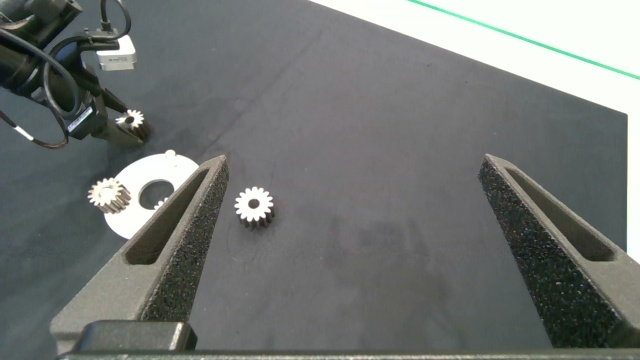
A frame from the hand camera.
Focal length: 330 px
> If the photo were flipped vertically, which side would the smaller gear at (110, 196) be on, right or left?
Left
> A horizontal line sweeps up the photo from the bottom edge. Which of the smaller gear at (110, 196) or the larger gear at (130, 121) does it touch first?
The smaller gear
